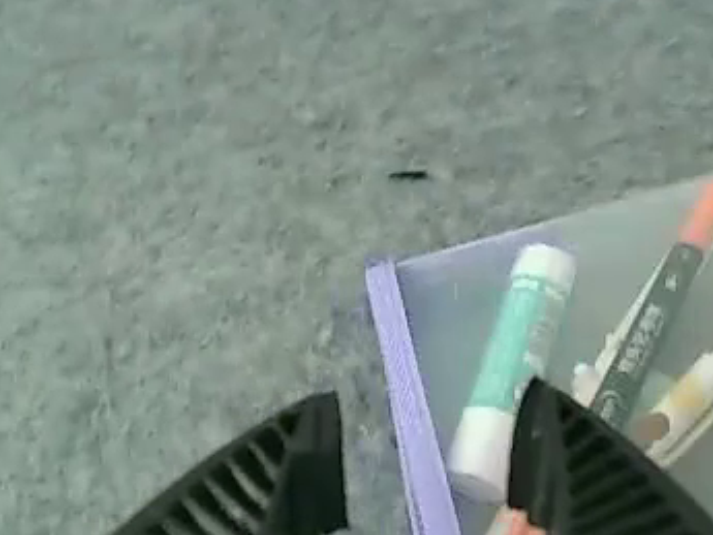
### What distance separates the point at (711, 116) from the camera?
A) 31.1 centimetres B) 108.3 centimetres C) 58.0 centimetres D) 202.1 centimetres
A

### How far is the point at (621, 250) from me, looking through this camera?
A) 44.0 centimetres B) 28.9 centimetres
B

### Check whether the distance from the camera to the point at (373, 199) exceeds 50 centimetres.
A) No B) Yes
A

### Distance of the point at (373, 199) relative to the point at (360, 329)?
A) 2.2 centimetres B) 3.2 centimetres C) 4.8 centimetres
C

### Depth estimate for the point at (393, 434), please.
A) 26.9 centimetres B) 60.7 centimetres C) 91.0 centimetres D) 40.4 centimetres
A

